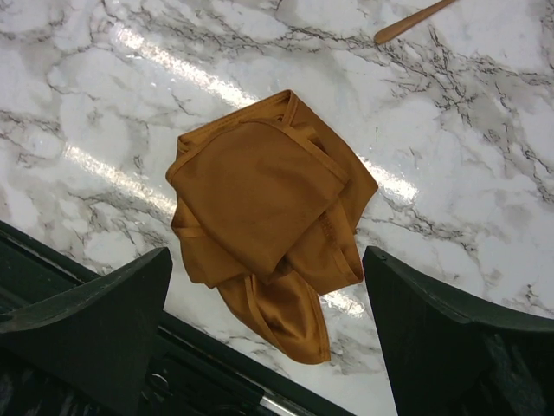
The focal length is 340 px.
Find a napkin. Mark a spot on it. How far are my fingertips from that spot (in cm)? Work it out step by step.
Where the fingertips would meet: at (265, 254), depth ≈ 14.9 cm
Napkin: at (268, 208), depth ≈ 27.9 cm
Forward = object depth - fingertip depth = 27.9 - 14.9 = 13.0 cm
Right of the fingertips ≈ -0.3 cm
Down from the fingertips ≈ -2.1 cm
Distance = sqrt(forward^2 + right^2 + down^2) = sqrt(13.0^2 + (-0.3)^2 + (-2.1)^2) = 13.2 cm
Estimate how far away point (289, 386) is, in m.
0.348
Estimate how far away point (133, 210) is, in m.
0.338
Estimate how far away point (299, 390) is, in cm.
34.8
